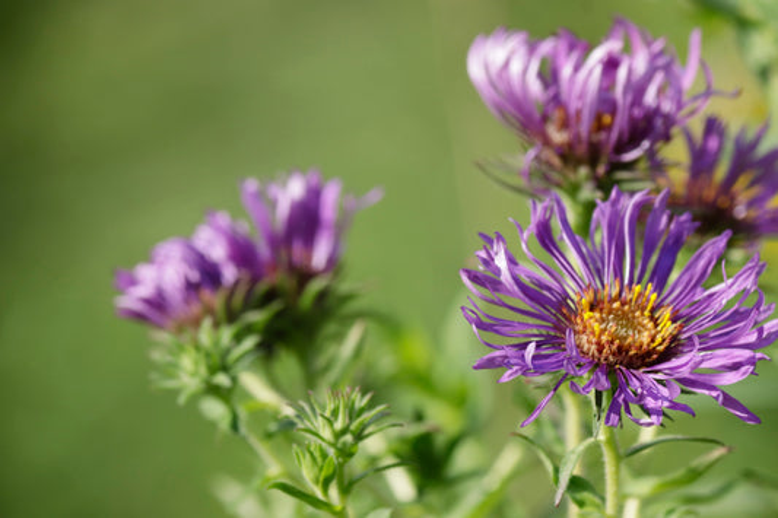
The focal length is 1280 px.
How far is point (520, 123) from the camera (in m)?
0.185
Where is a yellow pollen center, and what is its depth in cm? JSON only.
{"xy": [624, 326], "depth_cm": 16.3}
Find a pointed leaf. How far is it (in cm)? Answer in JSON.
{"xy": [667, 439], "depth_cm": 15.4}
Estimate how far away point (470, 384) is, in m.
0.208
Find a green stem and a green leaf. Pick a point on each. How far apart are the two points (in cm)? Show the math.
Green stem: at (263, 453), depth ≈ 18.0 cm
Green leaf: at (678, 476), depth ≈ 16.2 cm
Offset in the image plane ≈ 5.4 cm
Depth offset = 18.0 - 16.2 = 1.8 cm
Total distance = sqrt(offset in the image plane^2 + depth offset^2) = sqrt(5.4^2 + 1.8^2) = 5.7 cm
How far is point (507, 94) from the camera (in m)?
0.184
